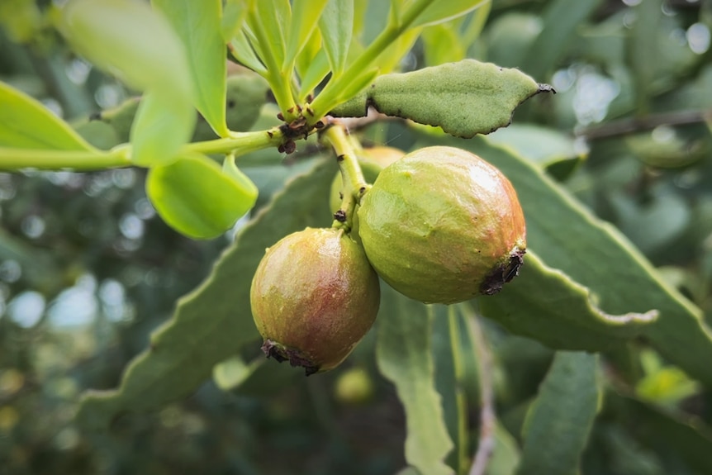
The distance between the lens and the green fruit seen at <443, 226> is 123 millimetres.
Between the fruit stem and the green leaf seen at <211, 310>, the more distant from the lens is the green leaf.
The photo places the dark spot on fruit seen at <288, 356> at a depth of 132 millimetres.
